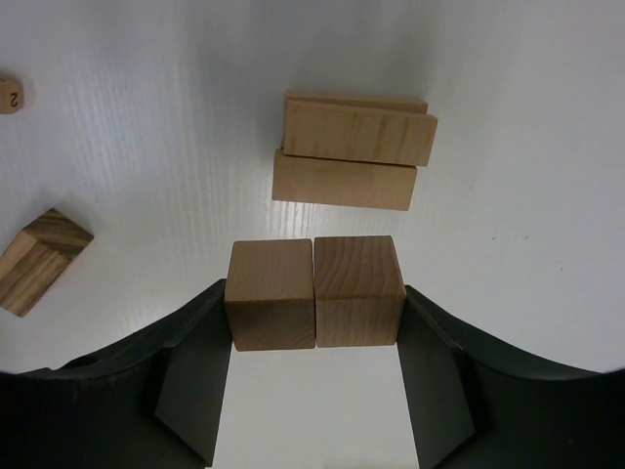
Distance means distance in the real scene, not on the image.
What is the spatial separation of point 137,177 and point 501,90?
0.698 feet

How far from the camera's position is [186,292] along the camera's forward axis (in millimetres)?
265

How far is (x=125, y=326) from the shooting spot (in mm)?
278

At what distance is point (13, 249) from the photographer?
21.2 cm

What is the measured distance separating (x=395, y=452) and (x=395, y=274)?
304 millimetres

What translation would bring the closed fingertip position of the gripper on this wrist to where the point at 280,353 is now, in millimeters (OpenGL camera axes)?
(-27, -66, -147)

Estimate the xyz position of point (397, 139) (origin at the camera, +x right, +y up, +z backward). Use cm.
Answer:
(3.9, 5.0, -19.3)

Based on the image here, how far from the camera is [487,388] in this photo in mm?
68

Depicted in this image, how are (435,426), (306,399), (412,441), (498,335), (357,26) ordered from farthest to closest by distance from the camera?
1. (412,441)
2. (306,399)
3. (498,335)
4. (357,26)
5. (435,426)

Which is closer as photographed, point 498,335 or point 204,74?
point 204,74

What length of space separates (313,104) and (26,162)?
0.17 meters

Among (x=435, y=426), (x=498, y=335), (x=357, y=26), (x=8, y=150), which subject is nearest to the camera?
(x=435, y=426)

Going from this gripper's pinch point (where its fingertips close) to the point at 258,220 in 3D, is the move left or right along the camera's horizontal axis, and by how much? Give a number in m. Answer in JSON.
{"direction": "left", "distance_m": 0.036}

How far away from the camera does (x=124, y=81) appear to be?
0.20 metres

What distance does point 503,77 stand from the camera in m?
0.21

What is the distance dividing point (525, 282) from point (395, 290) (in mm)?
191

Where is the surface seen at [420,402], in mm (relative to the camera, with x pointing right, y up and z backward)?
(30, -48, -112)

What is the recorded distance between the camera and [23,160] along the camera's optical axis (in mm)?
217

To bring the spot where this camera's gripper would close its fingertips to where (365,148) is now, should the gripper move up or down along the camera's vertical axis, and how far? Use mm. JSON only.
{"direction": "up", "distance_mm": 68}

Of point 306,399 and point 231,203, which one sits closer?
point 231,203

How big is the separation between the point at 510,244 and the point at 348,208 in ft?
0.38

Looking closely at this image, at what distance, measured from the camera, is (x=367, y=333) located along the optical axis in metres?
0.14

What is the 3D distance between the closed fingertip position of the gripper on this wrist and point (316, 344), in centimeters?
1.9

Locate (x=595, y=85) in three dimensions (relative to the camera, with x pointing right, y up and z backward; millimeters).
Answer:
(152, 85, -210)

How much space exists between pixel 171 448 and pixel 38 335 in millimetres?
261

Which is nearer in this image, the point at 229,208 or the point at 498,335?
the point at 229,208

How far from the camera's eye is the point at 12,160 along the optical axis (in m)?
0.22
